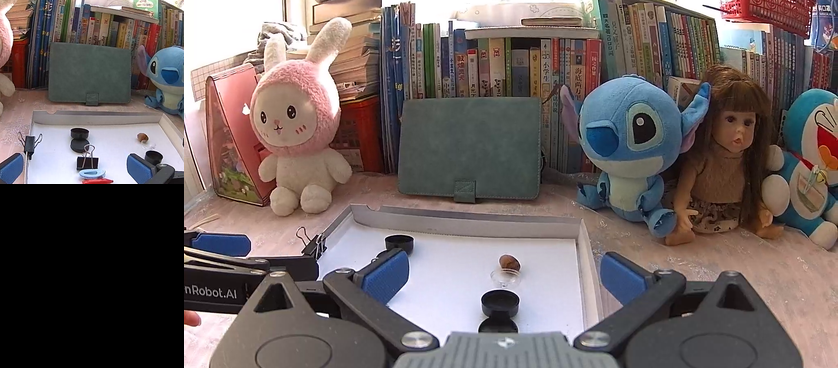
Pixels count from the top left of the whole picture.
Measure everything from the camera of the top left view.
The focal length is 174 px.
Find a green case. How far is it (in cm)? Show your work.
Pixel: (89, 74)
Edge pixels: (88, 105), (91, 44)
Size in pixels = √((91 − 88)² + (105 − 44)²) = 61 px
Real size ≈ 15.7 cm
Distance = focal length × real size ÷ size in pixels = 174 × 15.7 ÷ 61 = 44.8 cm
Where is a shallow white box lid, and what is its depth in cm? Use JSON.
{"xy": [101, 118], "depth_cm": 36.5}
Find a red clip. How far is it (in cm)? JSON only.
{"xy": [97, 183], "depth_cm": 23.8}
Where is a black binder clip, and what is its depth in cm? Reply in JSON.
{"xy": [87, 162], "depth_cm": 26.7}
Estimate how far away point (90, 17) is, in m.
0.416
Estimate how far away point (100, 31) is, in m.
0.447
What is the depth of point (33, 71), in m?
0.456
